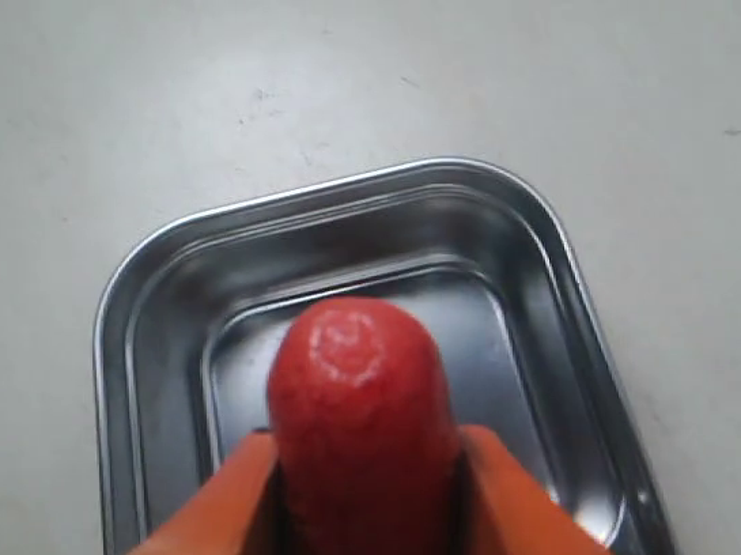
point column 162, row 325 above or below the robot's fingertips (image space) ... above
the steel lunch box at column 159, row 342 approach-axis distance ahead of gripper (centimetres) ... 11.0
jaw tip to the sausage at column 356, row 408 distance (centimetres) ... 4.2
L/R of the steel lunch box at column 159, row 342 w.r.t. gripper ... left
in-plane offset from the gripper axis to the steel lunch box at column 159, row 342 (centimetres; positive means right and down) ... [-7.2, 2.3]
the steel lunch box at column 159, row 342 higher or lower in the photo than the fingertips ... higher
